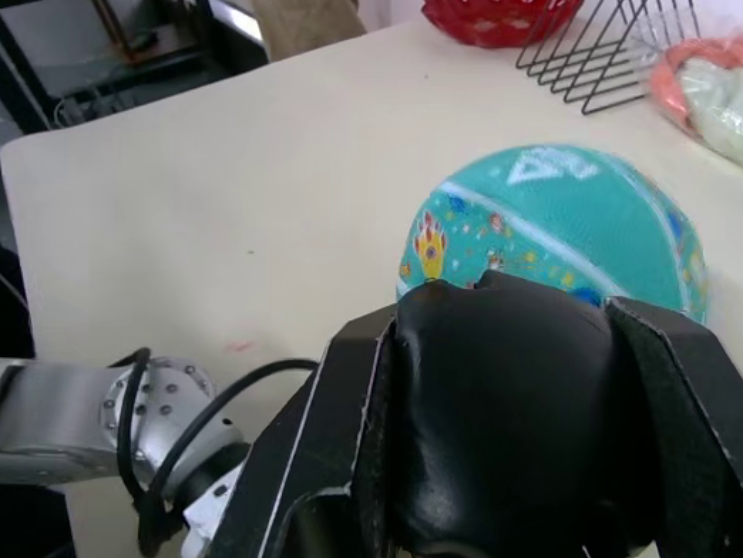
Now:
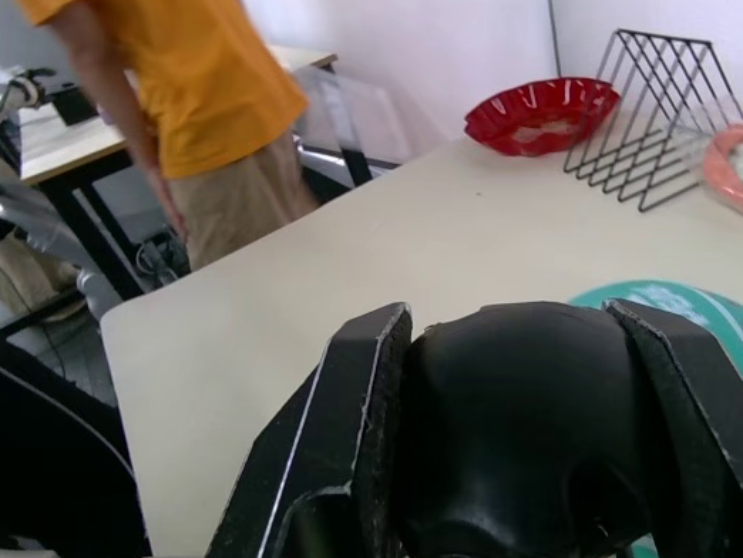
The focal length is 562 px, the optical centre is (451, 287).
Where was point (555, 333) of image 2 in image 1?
on the gripper
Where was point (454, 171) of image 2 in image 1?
[404, 52]
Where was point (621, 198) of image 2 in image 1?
[566, 99]
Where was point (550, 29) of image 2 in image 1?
out of view
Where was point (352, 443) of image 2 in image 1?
on the gripper
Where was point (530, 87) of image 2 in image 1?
out of view
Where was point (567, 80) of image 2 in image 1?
out of view
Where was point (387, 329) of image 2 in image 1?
on the gripper
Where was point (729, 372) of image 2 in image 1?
on the gripper
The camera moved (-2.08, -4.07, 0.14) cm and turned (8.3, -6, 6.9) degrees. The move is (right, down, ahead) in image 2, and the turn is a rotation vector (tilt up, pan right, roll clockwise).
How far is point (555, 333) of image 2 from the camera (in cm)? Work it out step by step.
Same point in image 1: it moves with the camera, so can't triangulate
Depth by eye ≈ 8.2 cm
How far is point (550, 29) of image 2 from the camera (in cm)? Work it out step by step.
Same point in image 1: out of view, so can't triangulate
Depth by eye ≈ 109.3 cm
